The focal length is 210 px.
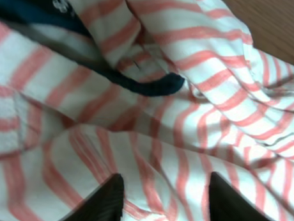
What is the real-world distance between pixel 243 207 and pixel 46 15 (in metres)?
0.155

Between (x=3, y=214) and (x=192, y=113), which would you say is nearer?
(x=3, y=214)

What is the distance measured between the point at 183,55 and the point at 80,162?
0.314 feet

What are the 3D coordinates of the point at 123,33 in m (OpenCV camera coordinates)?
(-0.016, -0.052, 0.143)

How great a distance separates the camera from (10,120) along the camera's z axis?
0.129 meters

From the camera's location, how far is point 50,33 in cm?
14.2

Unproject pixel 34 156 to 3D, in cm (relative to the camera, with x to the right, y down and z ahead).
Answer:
(-6.7, 2.7, 12.8)

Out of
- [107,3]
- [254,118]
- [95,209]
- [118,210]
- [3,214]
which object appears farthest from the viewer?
[254,118]

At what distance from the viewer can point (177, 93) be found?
6.53 inches

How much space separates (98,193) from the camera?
0.240 ft

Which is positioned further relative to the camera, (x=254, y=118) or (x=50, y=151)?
(x=254, y=118)

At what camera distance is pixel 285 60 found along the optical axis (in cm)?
23.2

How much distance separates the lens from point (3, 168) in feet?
0.401

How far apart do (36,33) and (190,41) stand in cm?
10.2

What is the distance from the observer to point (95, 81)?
0.138 m

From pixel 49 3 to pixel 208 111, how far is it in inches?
5.61

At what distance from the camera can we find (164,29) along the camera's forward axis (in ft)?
0.450

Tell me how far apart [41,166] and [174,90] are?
0.338 feet

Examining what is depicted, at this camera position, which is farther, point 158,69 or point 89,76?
point 158,69

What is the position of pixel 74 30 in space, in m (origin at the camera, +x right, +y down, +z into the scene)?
(-0.050, -0.056, 0.147)

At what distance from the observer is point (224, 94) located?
153 mm

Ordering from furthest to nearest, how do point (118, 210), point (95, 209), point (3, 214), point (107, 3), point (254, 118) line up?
point (254, 118) → point (107, 3) → point (3, 214) → point (118, 210) → point (95, 209)

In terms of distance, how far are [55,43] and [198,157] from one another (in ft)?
0.435
